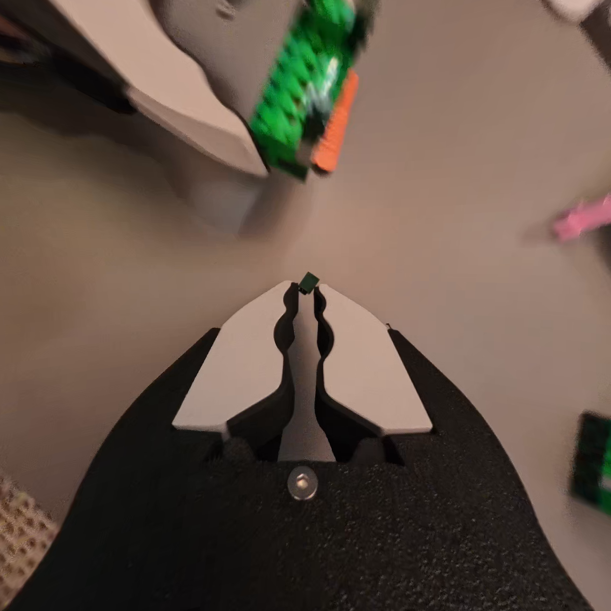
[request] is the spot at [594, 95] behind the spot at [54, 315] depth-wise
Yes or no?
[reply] yes
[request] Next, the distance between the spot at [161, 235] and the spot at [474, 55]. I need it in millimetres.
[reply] roughly 295 mm
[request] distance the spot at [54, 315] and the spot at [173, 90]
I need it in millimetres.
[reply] roughly 130 mm
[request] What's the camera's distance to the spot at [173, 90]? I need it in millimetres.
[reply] roughly 94 mm
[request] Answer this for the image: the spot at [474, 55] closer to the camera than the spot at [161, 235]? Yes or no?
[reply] no
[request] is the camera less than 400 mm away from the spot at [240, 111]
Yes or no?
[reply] yes
